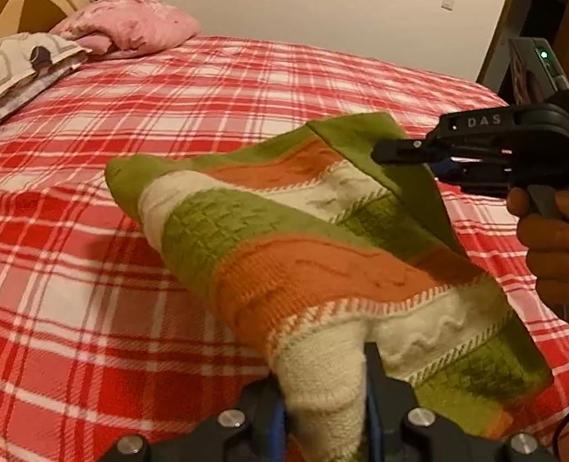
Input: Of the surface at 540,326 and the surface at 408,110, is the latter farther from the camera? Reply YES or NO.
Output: YES
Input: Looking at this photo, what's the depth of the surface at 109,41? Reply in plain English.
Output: Approximately 79 cm.
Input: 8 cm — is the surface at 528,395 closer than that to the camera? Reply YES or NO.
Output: NO
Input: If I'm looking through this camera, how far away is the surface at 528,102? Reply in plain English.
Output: 17 cm from the camera.
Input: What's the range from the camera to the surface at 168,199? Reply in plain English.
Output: It's roughly 16 cm from the lens.
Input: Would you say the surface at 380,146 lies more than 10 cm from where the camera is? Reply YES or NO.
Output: YES
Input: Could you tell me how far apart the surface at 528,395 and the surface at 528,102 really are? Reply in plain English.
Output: It comes to 19 cm.
